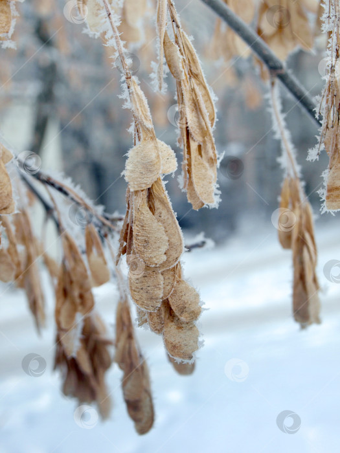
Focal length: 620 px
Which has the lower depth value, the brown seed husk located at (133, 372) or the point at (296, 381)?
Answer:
The brown seed husk located at (133, 372).
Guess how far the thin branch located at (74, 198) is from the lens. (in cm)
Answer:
Roughly 31.3 centimeters.
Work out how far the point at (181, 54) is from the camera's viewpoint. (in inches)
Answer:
Roughly 8.7 inches.
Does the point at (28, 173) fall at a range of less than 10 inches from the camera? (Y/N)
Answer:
N.
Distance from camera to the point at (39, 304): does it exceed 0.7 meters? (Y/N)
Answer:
N.
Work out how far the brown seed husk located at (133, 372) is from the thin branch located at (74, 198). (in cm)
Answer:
Roughly 9.5 centimeters.
